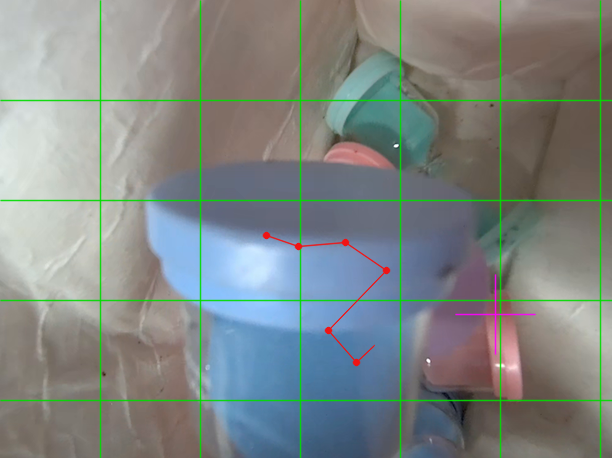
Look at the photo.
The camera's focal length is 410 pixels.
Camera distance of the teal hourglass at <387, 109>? Approx. 196 millimeters.
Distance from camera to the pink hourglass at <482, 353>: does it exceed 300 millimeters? No.
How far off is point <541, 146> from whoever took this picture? Approx. 203 millimeters.
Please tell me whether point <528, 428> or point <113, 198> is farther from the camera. Point <528, 428>.
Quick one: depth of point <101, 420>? Approx. 132 millimeters.
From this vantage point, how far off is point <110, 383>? Approx. 137 millimeters.
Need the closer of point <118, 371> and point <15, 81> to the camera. Point <15, 81>.
